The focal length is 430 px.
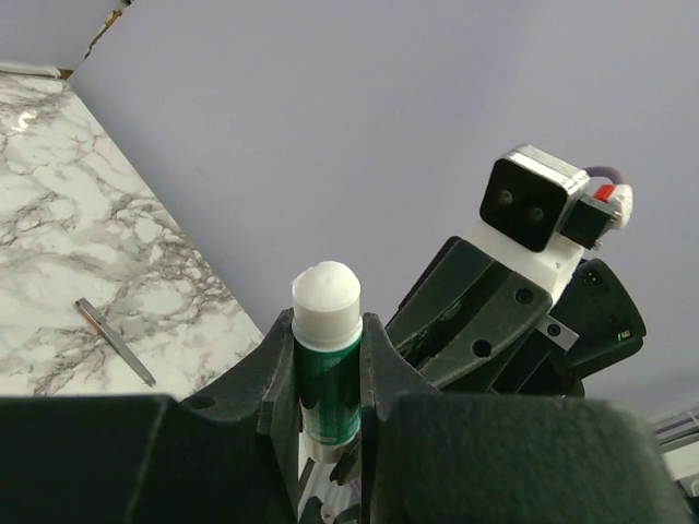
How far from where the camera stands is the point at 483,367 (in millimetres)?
192

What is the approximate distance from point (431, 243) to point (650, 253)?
1.038 ft

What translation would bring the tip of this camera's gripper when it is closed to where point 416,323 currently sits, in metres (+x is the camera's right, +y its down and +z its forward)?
(0.035, 0.006, 0.043)

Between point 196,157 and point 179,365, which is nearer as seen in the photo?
point 179,365

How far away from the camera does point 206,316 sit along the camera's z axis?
2.176 ft

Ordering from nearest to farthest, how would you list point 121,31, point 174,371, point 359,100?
1. point 174,371
2. point 359,100
3. point 121,31

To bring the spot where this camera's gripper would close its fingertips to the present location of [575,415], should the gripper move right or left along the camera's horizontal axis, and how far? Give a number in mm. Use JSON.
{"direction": "right", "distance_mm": 24}

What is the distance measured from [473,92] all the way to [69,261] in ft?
1.876

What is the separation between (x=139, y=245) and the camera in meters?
0.624

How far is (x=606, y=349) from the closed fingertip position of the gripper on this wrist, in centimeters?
20.9

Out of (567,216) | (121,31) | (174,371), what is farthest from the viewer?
(121,31)

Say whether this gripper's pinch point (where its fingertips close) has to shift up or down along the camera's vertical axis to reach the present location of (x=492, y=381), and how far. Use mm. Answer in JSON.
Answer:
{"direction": "down", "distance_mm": 34}

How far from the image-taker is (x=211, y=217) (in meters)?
0.751

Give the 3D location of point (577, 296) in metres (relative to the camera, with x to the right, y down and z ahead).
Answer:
(0.137, 0.018, 0.260)

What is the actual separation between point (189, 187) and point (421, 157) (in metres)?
0.399

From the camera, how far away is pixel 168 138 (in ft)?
2.366

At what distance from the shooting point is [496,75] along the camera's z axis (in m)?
0.585

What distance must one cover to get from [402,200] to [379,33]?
0.240 m

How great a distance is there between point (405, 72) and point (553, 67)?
19.7cm

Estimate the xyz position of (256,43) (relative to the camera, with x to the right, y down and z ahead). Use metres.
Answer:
(-0.146, -0.338, 0.640)

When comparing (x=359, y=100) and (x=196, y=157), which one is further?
(x=196, y=157)

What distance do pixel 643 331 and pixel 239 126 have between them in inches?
24.44

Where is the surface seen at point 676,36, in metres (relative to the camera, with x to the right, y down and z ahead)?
(0.402, -0.287, 0.527)

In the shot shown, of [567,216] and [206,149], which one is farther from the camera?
[206,149]

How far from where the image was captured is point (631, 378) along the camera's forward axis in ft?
2.266

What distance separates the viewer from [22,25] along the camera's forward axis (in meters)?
0.580

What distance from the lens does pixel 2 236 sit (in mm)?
460
